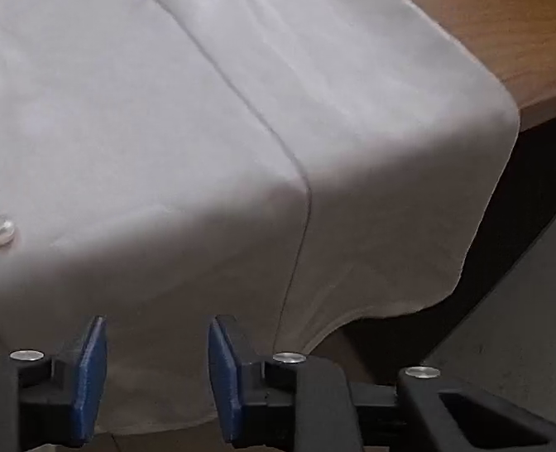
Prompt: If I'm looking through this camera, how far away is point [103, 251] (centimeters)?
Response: 20.6 centimeters.

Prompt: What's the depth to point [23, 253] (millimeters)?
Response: 194 millimeters.

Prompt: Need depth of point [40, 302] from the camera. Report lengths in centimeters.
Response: 19.7 centimeters.

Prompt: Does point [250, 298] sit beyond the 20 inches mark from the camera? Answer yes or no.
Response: No.

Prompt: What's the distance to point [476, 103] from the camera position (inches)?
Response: 12.0 inches.

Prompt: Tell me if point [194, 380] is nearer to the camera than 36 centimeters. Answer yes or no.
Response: Yes.

